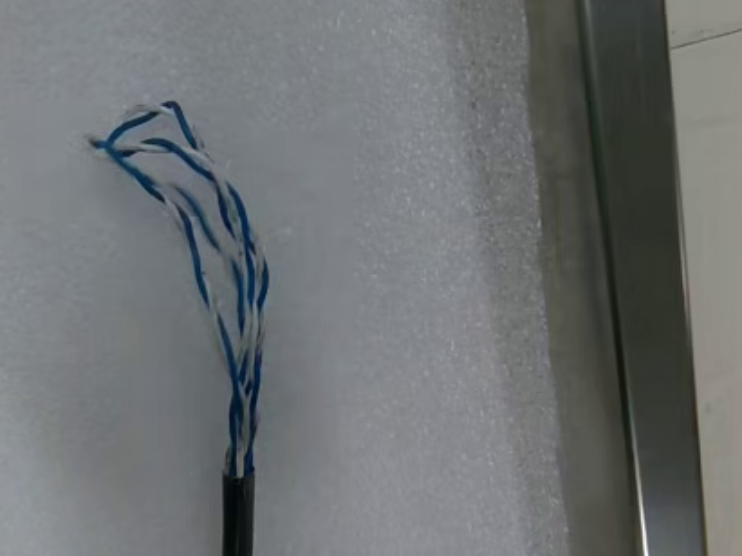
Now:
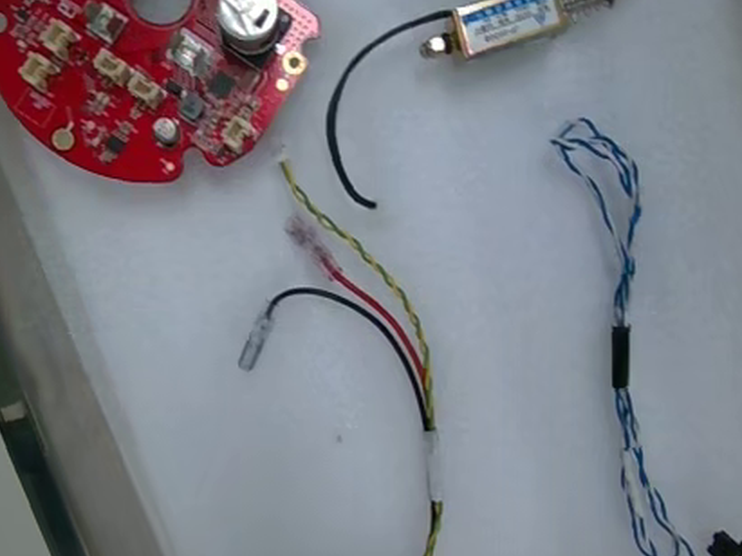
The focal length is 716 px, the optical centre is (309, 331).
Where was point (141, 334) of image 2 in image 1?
out of view
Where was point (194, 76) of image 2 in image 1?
out of view
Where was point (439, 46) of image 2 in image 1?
out of view
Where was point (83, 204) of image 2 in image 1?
out of view
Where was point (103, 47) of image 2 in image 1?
out of view
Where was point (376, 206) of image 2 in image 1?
out of view
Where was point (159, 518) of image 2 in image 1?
out of view
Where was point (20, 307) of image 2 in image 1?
out of view
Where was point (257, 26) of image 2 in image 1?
out of view
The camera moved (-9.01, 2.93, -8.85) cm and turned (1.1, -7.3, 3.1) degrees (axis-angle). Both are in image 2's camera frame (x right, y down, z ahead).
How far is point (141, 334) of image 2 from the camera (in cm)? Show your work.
In image 1: out of view, so can't triangulate
Estimated depth ~ 22.9 cm
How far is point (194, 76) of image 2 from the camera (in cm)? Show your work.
In image 1: out of view, so can't triangulate
Estimated depth ~ 20.0 cm
